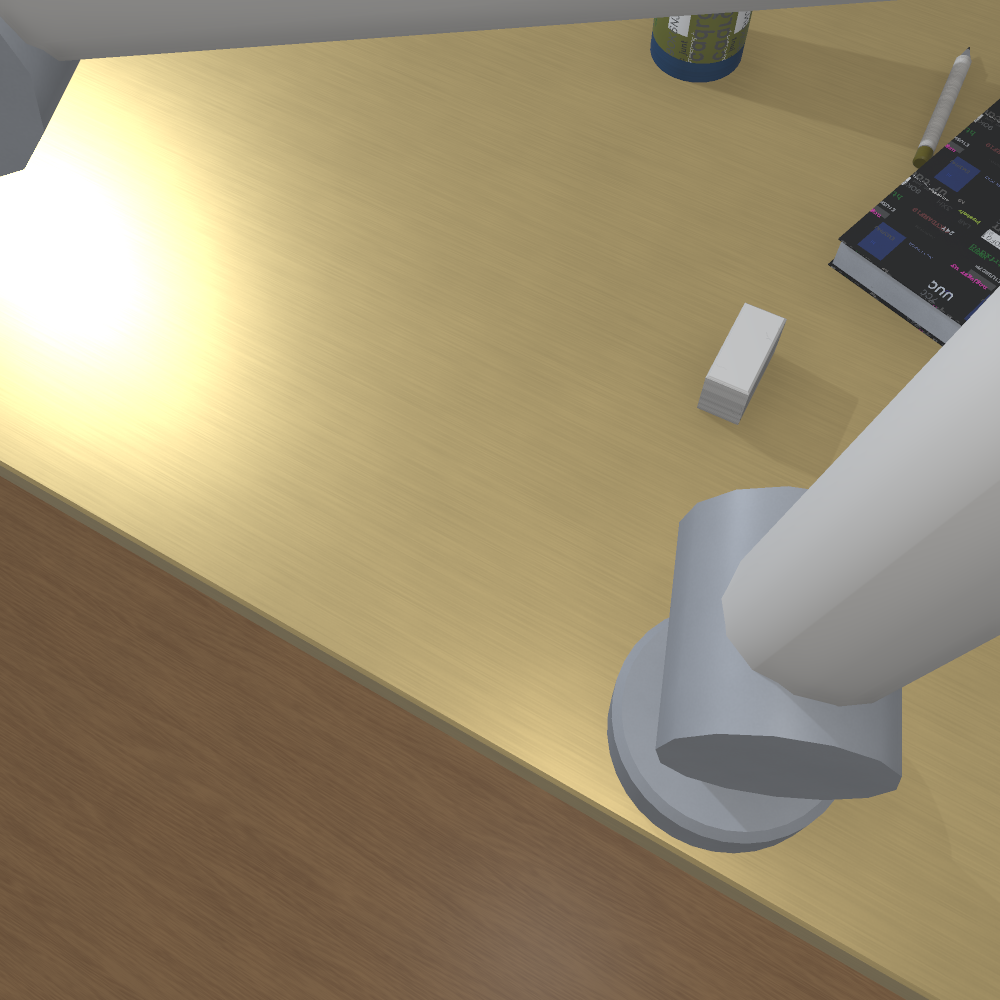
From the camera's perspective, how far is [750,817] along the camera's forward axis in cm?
43.2

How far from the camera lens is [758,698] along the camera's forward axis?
32.5 cm

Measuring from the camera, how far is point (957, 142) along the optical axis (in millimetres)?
615

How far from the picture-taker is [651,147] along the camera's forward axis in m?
0.65

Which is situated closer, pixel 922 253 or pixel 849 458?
pixel 849 458

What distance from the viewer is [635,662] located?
46.3 cm

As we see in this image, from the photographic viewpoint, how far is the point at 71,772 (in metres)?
1.21

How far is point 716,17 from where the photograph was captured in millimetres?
629

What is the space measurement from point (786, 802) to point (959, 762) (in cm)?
9.9

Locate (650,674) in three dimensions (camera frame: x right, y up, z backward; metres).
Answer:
(0.066, -0.077, -0.460)

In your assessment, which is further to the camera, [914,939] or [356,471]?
[356,471]

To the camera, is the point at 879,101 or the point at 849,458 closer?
the point at 849,458

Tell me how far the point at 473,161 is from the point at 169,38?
450mm

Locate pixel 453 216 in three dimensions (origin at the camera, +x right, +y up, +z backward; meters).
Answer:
(-0.028, 0.170, -0.626)

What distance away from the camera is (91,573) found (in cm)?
132.6

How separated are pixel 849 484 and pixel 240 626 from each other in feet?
3.67

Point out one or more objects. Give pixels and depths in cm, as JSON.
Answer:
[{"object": "block", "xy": [741, 363], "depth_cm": 53.7}]

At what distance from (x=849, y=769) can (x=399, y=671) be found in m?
0.23
